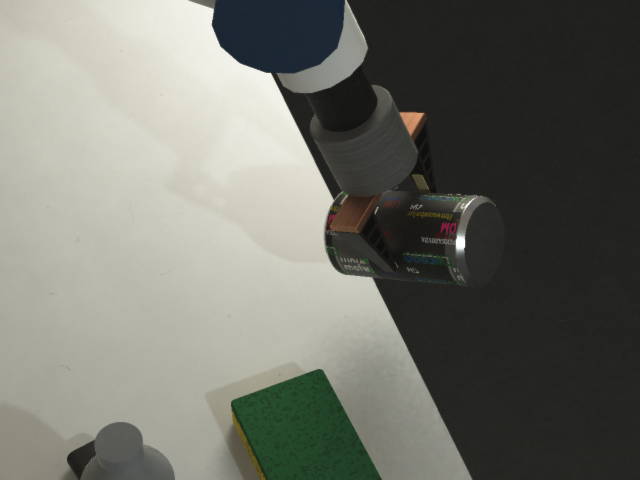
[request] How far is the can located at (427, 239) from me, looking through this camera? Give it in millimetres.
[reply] 1112 mm.
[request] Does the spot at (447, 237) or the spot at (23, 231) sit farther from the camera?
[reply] The spot at (23, 231).
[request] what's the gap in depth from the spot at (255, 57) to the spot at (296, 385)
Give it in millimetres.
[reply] 153 mm.
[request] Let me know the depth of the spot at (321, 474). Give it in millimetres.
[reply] 1104 mm.
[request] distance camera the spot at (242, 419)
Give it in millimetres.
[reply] 1136 mm.
